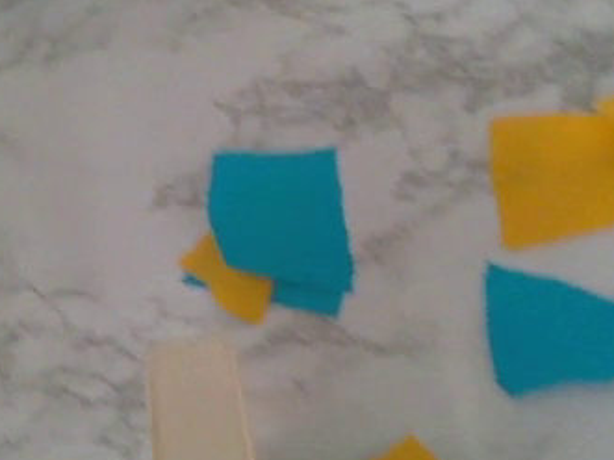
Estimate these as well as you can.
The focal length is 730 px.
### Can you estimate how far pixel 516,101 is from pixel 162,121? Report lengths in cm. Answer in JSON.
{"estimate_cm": 16.3}

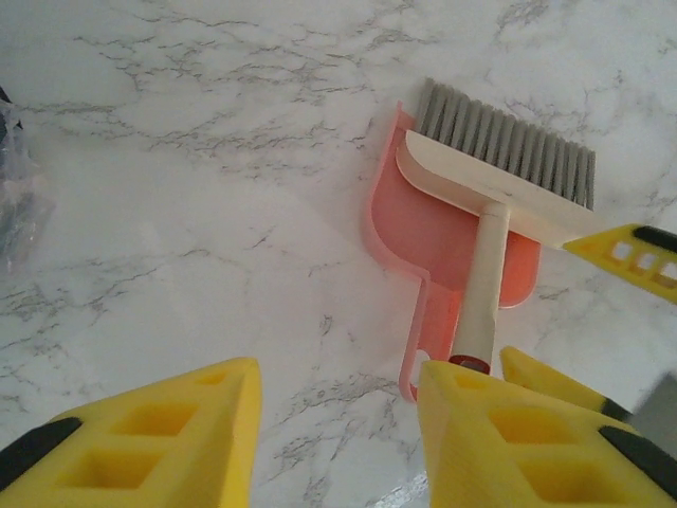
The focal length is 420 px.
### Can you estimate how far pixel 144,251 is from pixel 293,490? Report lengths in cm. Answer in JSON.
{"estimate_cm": 17.5}

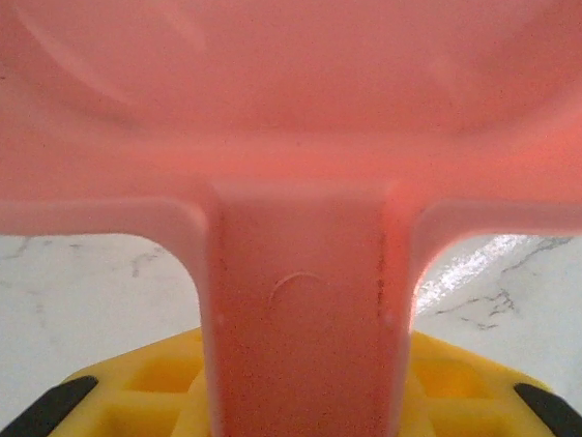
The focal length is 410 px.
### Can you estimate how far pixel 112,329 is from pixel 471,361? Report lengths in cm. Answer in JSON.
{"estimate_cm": 13.3}

